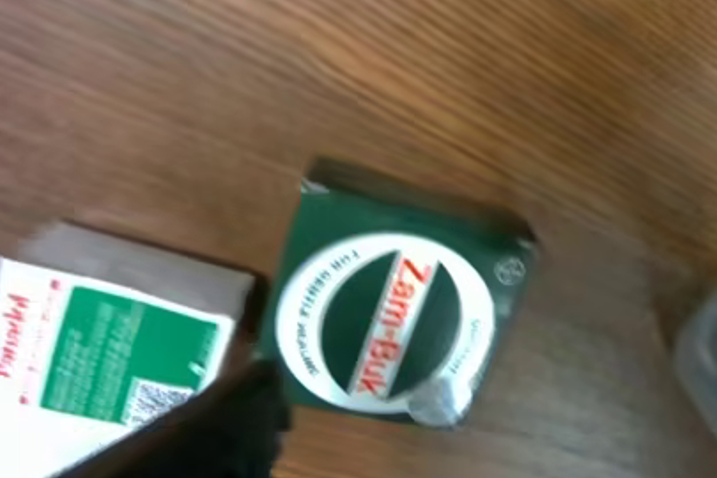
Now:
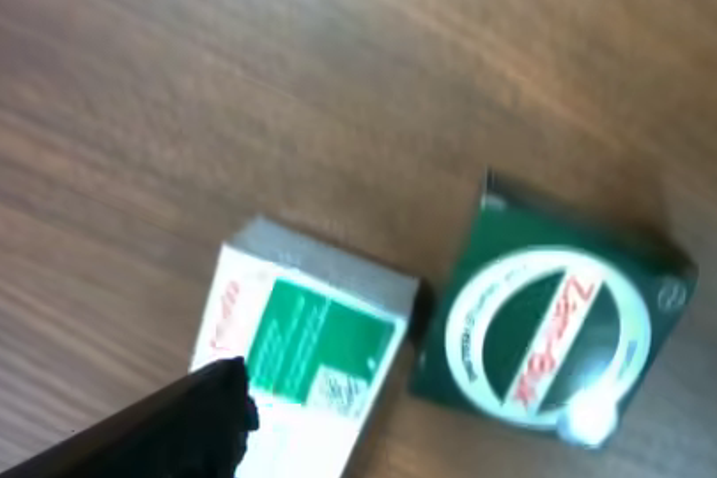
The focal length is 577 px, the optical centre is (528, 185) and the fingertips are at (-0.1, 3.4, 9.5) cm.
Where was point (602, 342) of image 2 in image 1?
[445, 322]
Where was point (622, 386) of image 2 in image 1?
[470, 363]
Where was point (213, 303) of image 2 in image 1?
out of view
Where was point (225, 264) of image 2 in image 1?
[6, 277]
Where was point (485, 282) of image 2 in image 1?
[314, 273]
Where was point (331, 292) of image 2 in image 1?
[142, 298]
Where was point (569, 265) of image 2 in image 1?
[401, 249]
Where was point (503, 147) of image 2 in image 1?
[330, 131]
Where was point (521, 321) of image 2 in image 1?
[357, 309]
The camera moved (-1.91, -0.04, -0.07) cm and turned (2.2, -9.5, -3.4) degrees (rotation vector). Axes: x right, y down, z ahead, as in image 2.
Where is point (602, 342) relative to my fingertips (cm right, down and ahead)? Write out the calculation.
Same point in image 1: (445, 322)
Lens distortion: small
Without the rotation = (445, 322) rotated by (-2.2, 9.5, 3.4) degrees = (532, 342)
Disparity in x = 532 - 602 = -70 px
Pixels from centre = 532 - 528 = 4 px
Depth = (focal length · move right - pixels from centre · move ahead) / disparity = (577 · (-1.91) - 4 · (-0.07)) / (-70) = (-1102.07 - (-0.28)) / (-70) = -1101.79 / (-70) = 15.7 cm
Right of the camera = (x - centre x) · depth / focal length = (602 - 528) · 15.7 / 577 = 2.0 cm
Down from the camera = (y - centre y) · depth / focal length = (342 - 185) · 15.7 / 577 = 4.3 cm
From the fingertips = (right, down, depth) - fingertips = (2.0, 4.3, 15.7) - (-0.1, 3.4, 9.5) = (2.1, 0.9, 6.2) cm
Between the fingers? no
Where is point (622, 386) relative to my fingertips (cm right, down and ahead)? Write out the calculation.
Same point in image 1: (470, 363)
Lens distortion: small
Without the rotation = (470, 363) rotated by (-2.2, 9.5, 3.4) degrees = (555, 386)
Disparity in x = 555 - 622 = -67 px
Pixels from centre = 555 - 528 = 27 px
Depth = (focal length · move right - pixels from centre · move ahead) / disparity = (577 · (-1.91) - 27 · (-0.07)) / (-67) = (-1102.07 - (-1.89)) / (-67) = -1100.18 / (-67) = 16.4 cm
Right of the camera = (x - centre x) · depth / focal length = (622 - 528) · 16.4 / 577 = 2.7 cm
Down from the camera = (y - centre y) · depth / focal length = (386 - 185) · 16.4 / 577 = 5.7 cm
From the fingertips = (right, down, depth) - fingertips = (2.7, 5.7, 16.4) - (-0.1, 3.4, 9.5) = (2.8, 2.3, 6.9) cm
Between the fingers? no
